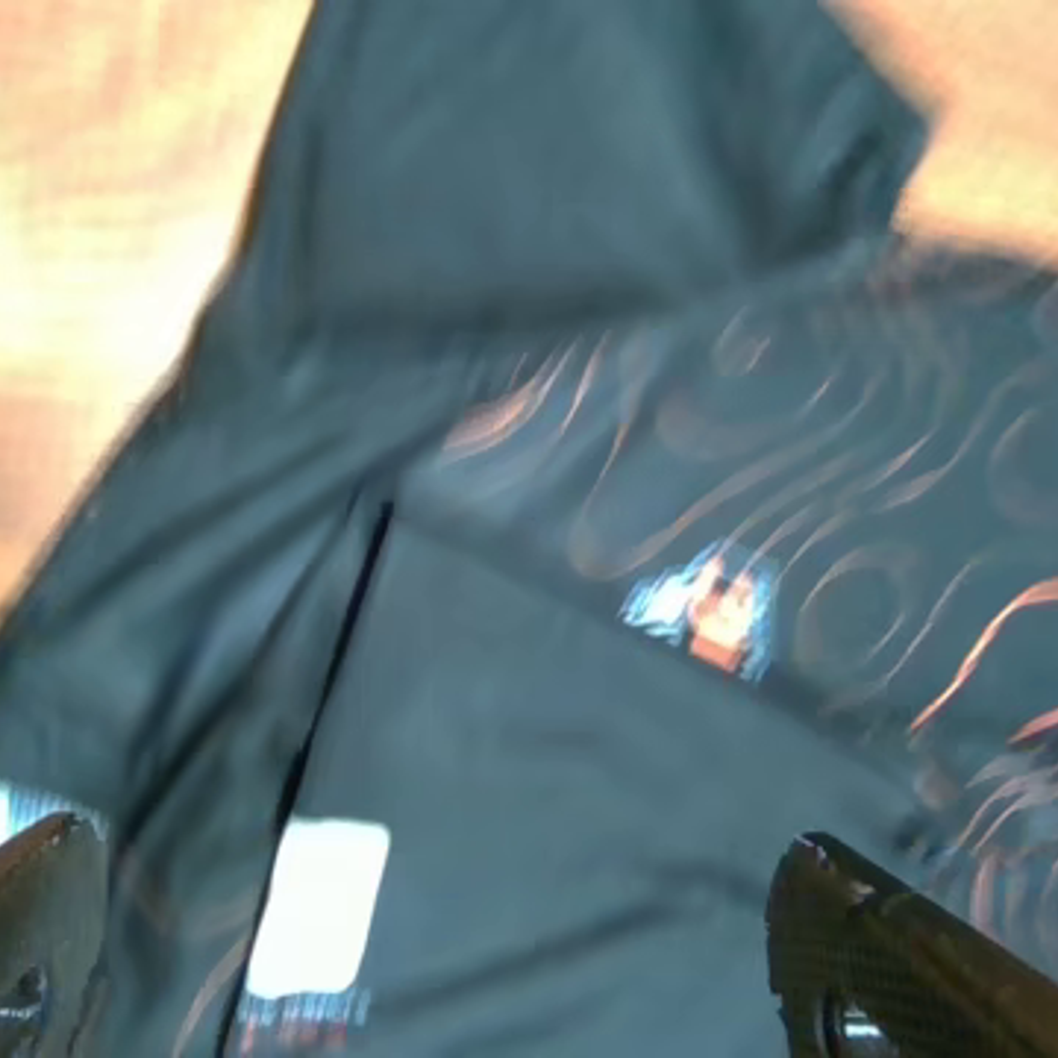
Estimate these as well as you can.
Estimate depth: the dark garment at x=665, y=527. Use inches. Around 11.1 inches
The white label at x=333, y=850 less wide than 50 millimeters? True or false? True
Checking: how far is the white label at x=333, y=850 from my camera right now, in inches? Around 9.7 inches
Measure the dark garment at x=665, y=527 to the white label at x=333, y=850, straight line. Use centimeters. Around 13.1 centimeters
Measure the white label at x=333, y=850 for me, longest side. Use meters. Around 0.044 meters
